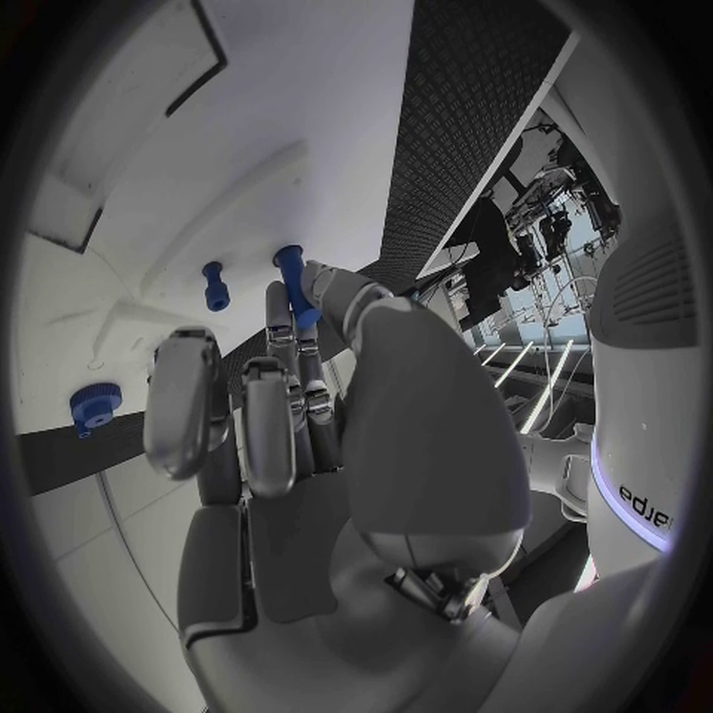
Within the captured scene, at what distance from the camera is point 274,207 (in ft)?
0.293

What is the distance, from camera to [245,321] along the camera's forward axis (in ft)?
0.614

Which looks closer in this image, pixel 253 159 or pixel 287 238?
pixel 253 159

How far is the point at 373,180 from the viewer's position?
111 mm

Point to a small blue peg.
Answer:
[293, 284]

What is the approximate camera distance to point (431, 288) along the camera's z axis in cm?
62.8

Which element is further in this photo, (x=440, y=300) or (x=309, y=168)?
(x=440, y=300)

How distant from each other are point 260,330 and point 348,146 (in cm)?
20.5

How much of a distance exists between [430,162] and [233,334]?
22.9cm

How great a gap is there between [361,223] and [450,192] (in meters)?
0.108

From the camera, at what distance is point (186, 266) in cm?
8.2

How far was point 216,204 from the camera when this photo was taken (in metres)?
0.066

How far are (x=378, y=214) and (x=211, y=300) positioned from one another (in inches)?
5.27

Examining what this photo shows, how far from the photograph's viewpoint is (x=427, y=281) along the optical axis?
1.967 ft

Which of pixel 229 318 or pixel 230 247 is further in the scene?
pixel 229 318

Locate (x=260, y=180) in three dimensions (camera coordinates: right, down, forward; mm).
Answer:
(-41, -63, 71)

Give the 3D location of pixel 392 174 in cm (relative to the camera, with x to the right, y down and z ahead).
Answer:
(2.8, -10.1, 11.6)

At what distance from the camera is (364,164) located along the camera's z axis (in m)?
0.095
